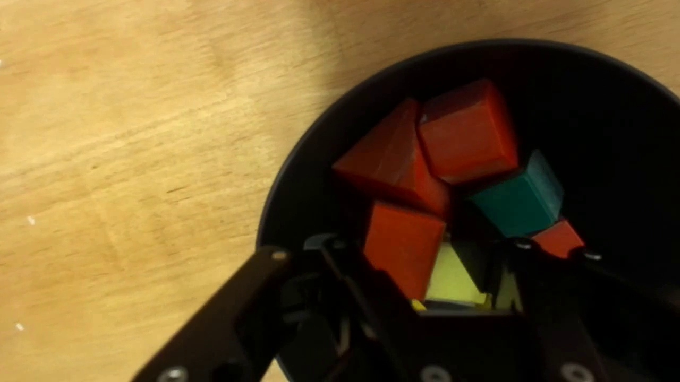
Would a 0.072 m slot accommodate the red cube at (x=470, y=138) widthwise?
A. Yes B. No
A
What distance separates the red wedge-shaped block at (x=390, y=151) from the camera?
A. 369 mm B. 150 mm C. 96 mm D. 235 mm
B
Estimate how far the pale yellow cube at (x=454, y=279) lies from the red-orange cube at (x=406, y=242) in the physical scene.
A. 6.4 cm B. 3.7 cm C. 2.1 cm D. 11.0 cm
B
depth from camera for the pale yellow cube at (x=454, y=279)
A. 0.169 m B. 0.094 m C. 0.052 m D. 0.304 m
A
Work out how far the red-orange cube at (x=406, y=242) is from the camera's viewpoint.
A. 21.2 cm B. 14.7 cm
B
